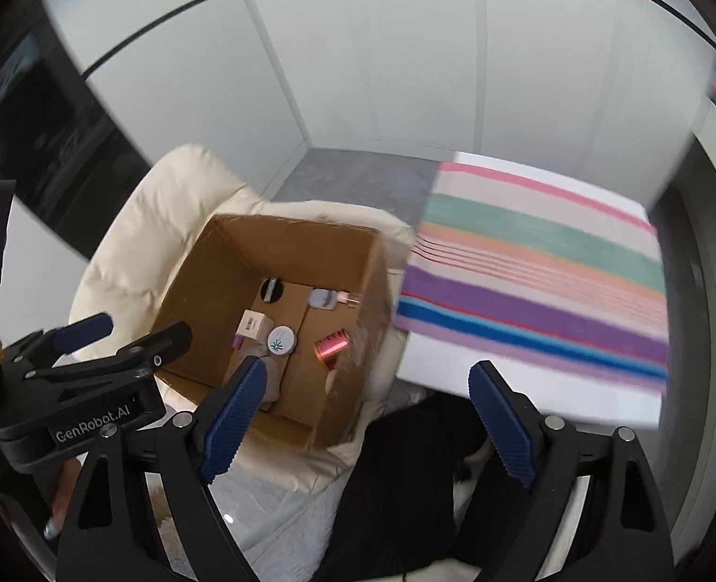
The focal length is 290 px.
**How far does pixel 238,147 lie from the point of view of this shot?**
Around 1018 millimeters.

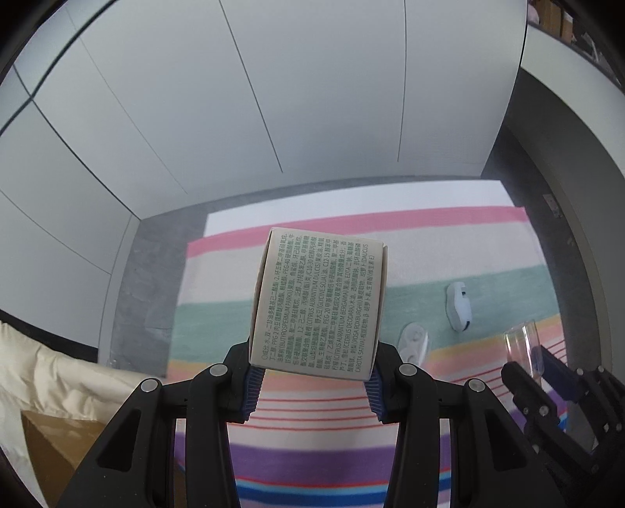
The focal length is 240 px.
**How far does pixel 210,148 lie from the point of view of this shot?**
Around 769 millimeters.

